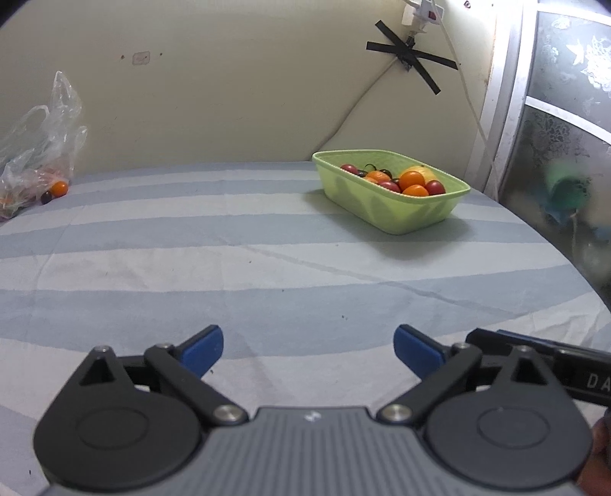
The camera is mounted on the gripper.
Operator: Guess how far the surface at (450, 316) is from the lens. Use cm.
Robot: about 21.0 centimeters
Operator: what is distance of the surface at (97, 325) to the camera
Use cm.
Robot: about 16.1 centimeters
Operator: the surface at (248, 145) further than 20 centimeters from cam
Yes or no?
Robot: yes
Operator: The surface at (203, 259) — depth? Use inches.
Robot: about 9.3 inches
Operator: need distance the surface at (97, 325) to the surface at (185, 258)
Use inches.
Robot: about 3.9 inches
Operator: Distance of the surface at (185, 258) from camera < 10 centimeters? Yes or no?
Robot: no
